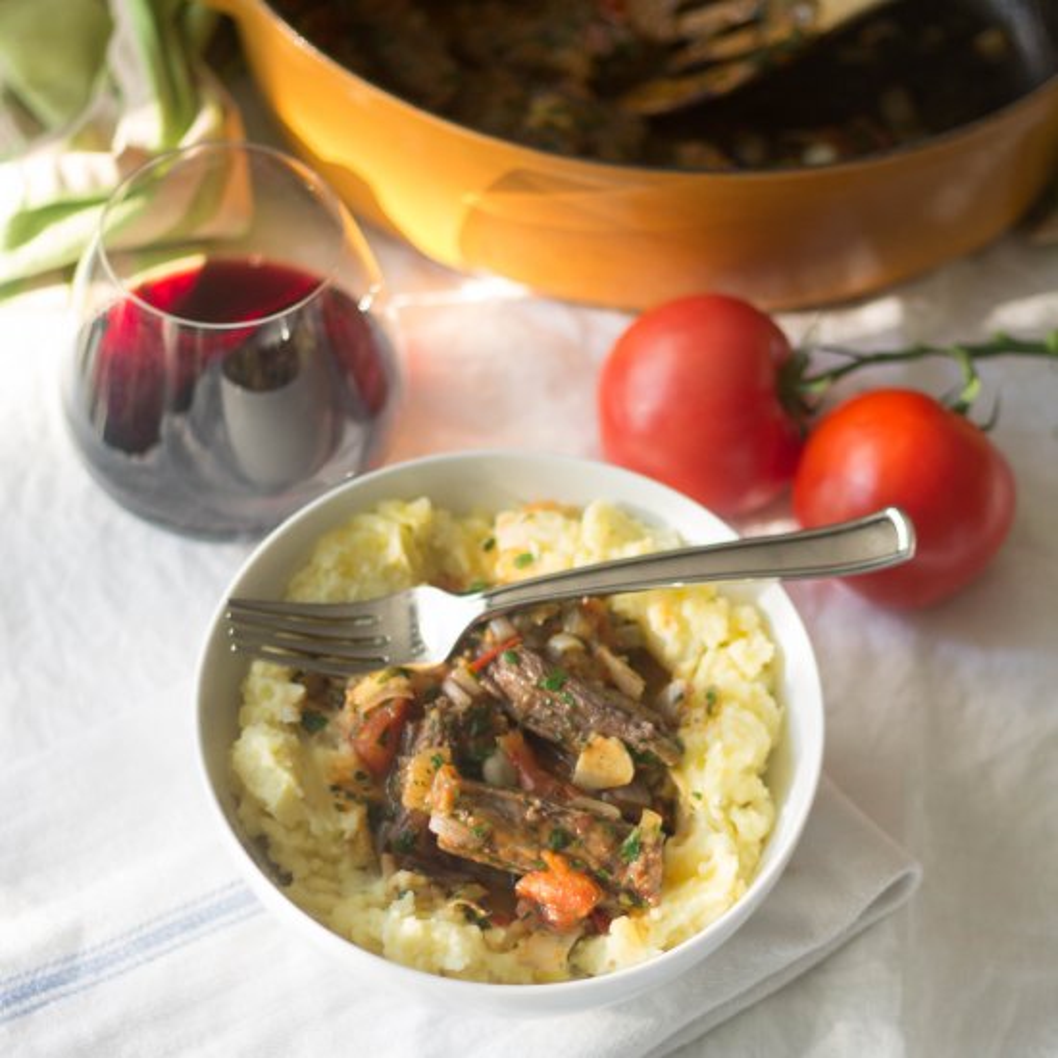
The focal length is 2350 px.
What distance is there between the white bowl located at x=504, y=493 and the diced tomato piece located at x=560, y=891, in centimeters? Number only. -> 13.8
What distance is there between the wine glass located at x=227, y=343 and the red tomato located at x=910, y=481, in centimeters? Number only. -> 21.0
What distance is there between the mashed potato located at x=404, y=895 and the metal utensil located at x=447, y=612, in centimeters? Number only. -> 8.5
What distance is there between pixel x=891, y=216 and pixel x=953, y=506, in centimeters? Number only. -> 10.9
